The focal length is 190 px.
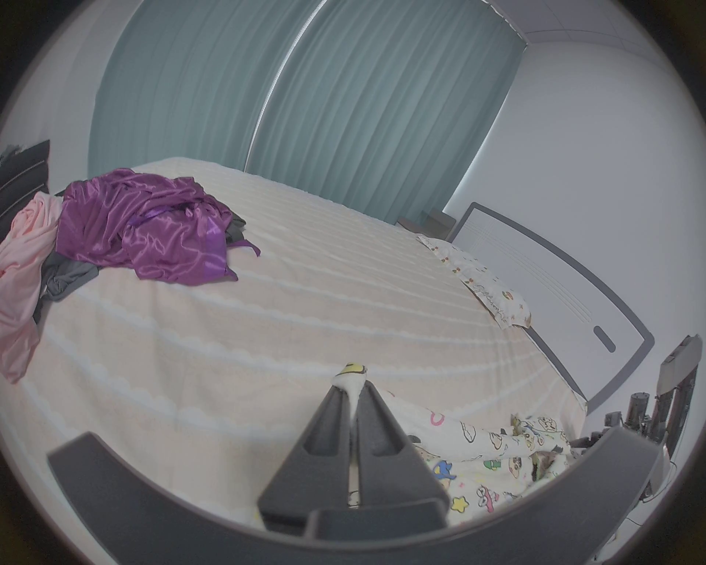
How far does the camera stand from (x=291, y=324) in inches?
10.11

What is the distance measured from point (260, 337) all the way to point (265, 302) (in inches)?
2.54

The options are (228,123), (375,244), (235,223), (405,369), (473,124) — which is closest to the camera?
(405,369)

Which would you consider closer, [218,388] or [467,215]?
[218,388]

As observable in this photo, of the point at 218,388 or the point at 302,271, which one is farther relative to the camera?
the point at 302,271

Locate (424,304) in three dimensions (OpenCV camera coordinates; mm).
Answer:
(190, 57, 483)

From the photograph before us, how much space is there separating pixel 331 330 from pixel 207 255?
21.4 cm

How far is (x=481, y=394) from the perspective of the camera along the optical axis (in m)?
0.286

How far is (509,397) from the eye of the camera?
12.04 inches

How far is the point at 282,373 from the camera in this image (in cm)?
19.5

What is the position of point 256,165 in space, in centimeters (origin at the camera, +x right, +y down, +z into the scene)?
(-66.1, -80.7, 109.9)

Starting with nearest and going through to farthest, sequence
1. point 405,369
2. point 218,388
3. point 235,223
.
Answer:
point 218,388, point 405,369, point 235,223

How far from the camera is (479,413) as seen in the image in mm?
249

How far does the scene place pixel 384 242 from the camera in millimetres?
801

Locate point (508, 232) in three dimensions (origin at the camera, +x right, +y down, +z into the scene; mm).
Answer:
(1009, -325, 994)

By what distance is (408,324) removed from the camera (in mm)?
376

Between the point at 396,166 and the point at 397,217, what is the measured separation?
462 millimetres

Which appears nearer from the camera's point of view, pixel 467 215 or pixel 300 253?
pixel 300 253

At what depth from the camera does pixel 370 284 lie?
44.4 centimetres

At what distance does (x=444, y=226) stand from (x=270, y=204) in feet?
4.438

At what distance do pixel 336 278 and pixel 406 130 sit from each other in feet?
4.619

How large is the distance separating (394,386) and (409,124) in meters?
1.611

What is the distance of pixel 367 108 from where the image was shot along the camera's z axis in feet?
3.315
